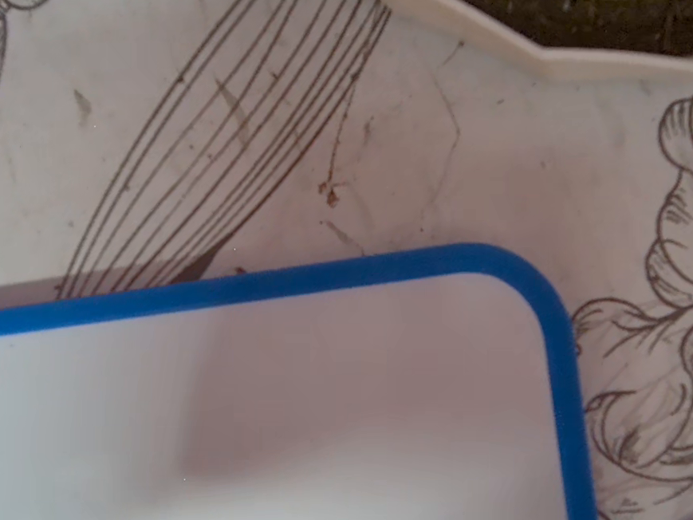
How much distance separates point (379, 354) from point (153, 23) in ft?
0.284

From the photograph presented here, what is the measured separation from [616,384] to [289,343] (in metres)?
0.070

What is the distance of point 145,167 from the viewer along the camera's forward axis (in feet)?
0.411

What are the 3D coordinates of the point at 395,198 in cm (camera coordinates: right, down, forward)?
(1.1, -1.2, 11.7)

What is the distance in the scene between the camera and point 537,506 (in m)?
0.110

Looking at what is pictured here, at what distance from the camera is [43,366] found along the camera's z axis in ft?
0.412

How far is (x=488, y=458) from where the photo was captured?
0.112 metres

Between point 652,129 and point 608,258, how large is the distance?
1.05 inches

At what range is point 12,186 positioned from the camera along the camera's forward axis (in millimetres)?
129

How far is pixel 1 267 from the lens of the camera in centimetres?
12.9

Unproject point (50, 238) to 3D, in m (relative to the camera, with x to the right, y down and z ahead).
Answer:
(-0.067, -0.004, 0.127)

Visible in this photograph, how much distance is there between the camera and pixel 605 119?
11.2 centimetres

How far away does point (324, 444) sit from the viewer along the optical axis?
0.116 metres

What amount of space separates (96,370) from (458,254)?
3.34 inches

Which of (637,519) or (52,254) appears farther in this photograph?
(52,254)

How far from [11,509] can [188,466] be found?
43mm

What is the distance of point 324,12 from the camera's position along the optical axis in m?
0.122

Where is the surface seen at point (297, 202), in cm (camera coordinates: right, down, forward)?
(-1.1, -1.2, 12.0)

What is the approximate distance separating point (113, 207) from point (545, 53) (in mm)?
96
